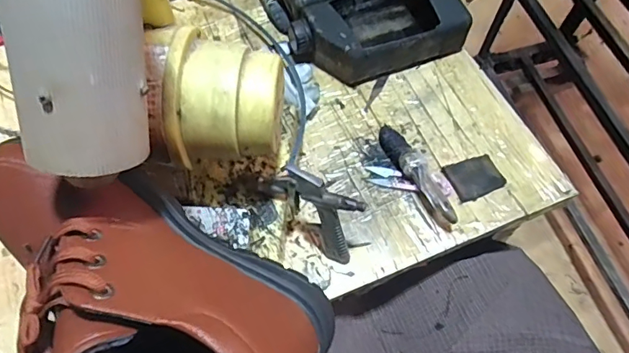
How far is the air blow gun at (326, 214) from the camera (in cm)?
48.2
